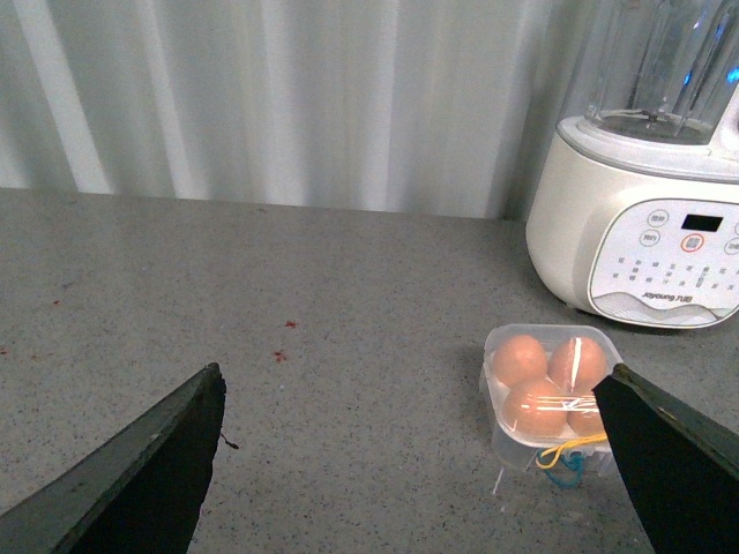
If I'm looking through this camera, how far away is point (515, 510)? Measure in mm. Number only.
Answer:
306
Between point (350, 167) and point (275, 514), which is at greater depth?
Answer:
point (350, 167)
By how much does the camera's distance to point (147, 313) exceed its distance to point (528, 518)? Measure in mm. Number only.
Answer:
168
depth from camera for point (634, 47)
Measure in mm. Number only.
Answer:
464
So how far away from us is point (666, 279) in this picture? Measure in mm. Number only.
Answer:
429
